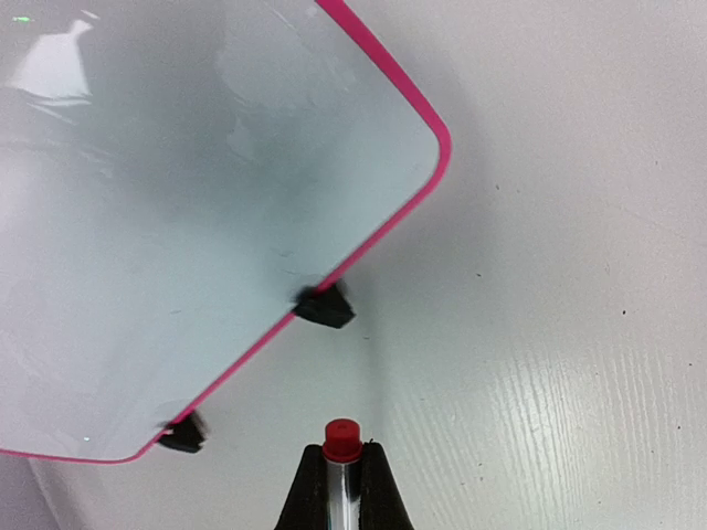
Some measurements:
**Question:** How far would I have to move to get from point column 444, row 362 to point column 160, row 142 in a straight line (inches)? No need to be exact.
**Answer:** 7 inches

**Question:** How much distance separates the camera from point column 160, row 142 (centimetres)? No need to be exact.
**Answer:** 10 centimetres

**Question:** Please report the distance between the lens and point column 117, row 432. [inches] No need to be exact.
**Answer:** 9 inches

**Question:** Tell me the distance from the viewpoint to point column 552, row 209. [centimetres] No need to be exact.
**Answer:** 17 centimetres

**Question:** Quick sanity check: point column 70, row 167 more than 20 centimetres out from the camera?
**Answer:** no

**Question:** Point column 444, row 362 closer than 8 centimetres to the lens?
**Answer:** no

